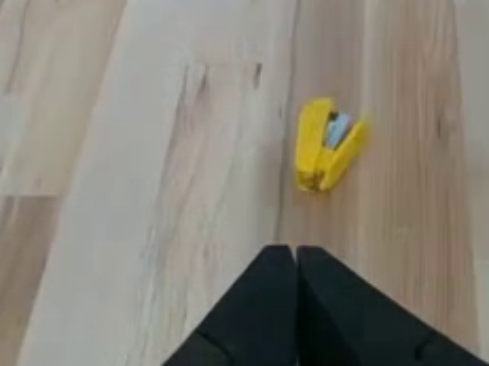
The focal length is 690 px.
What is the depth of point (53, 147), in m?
0.335
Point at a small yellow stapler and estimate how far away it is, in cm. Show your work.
Location: (335, 136)
Opposite edges: (298, 133), (348, 164)
Apparent size = sqrt((348 - 298)^2 + (164 - 133)^2) = 59 px
Real size ≈ 2.5 cm
Depth = focal length * real size / apparent size = 690 * 2.5 / 59 = 29.2 cm
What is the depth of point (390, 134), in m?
0.302
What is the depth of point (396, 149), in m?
0.297
